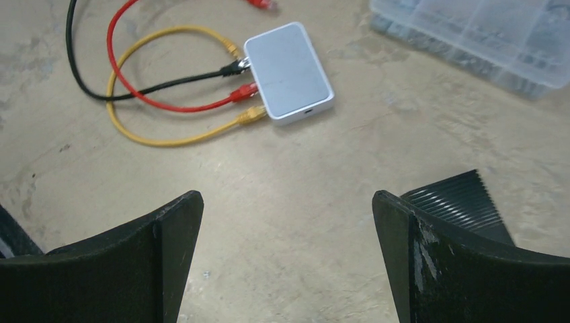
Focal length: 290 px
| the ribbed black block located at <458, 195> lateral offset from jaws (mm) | 148 to the right |
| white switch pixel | <290, 70> |
